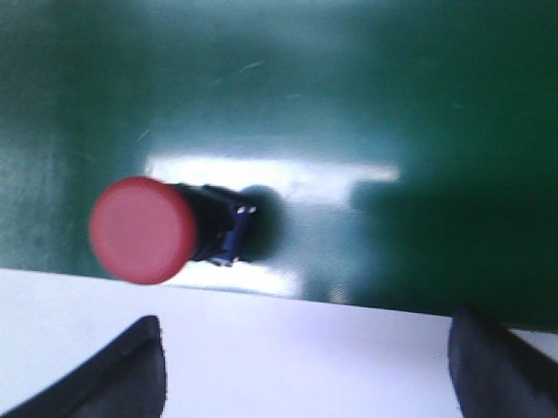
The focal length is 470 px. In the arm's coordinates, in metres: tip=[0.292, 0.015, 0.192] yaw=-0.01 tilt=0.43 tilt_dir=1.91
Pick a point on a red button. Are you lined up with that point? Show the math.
Red button: pixel (143, 229)
Where the gripper would land: (348, 294)
Offset right in the picture ≈ -0.045 m
Offset up in the picture ≈ 0.031 m
Picture right, in the arm's axes = (cos(yaw), sin(yaw)) = (cos(-0.01), sin(-0.01)) = (1.000, -0.010)
Picture up, in the arm's axes = (-sin(yaw), cos(yaw)) = (0.010, 1.000)
Move = offset right * picture right + offset up * picture up = -0.045 * (1.000, -0.010) + 0.031 * (0.010, 1.000) = (-0.045, 0.031) m
New position = tip + move = (0.292, 0.015) + (-0.045, 0.031) = (0.247, 0.046) m
Distance to move = sqrt((-0.045)^2 + 0.031^2) = 0.055 m
Lined up (within 0.02 m)? 0.055 >= 0.02, so no
